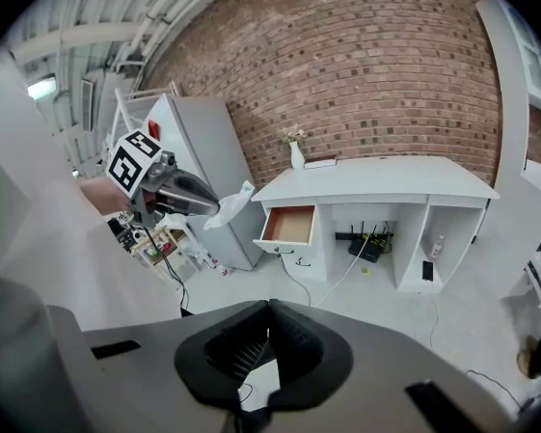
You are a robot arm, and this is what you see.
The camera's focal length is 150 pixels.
- Report the depth value at the spot at pixel <203, 166>.
- The spot at pixel <203, 166> sits about 1.010 m away.
- From where this photo was taken, how far away is the spot at pixel <189, 248>?
- Depth: 1.742 m.
- Give me the direct distance from the spot at pixel <160, 166> to the spot at pixel <168, 176>.
- Around 0.023 m, point to point.
- What's the z-distance of the spot at pixel <172, 168> from the camera?
- That's 0.230 m.
- Between the spot at pixel <342, 266> and the spot at pixel <353, 128>, which is further from where the shot was taken?
- I think the spot at pixel <342, 266>.
- Please tell me the depth of the spot at pixel <168, 176> as seen from the camera.
- It's about 0.218 m away.
- What's the z-distance of the spot at pixel <160, 166> from the camera?
- The spot at pixel <160, 166> sits about 0.204 m away.
- From the spot at pixel <342, 266>, how far is the spot at pixel <353, 128>?
- Close to 1.151 m.
